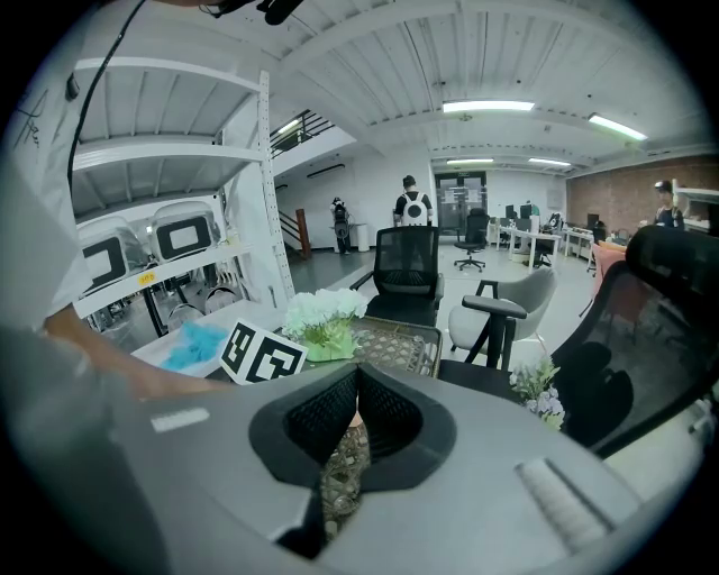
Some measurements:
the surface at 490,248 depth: 161.6 inches.
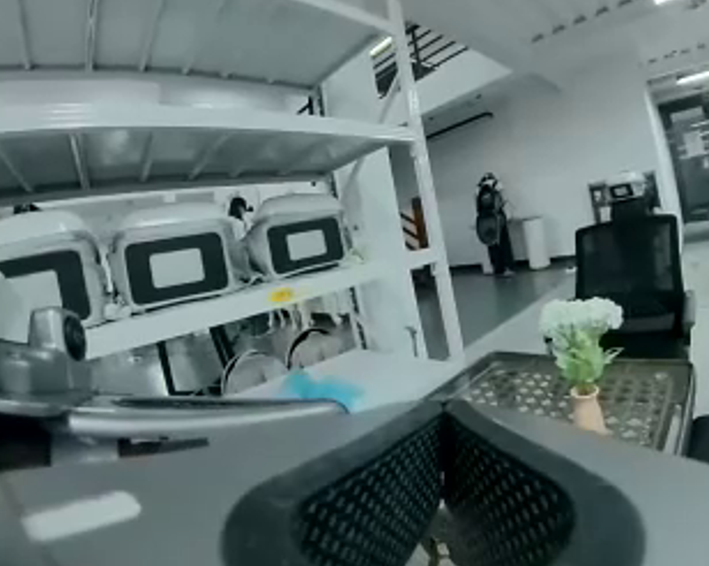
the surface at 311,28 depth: 42.1 inches.
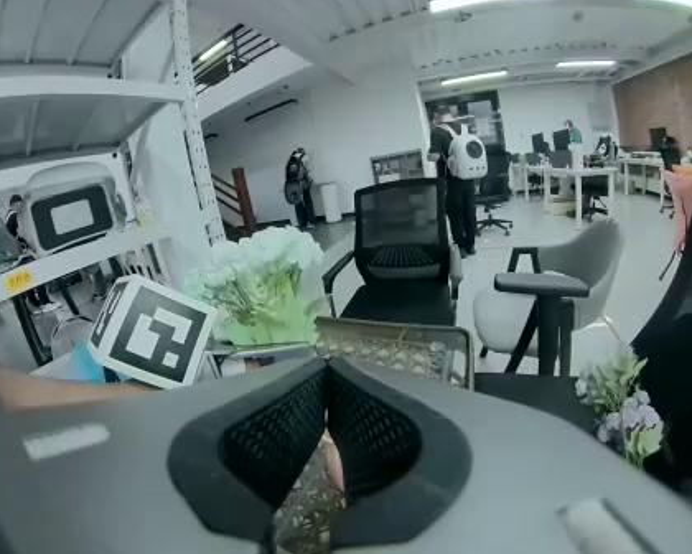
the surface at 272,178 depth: 181.1 inches.
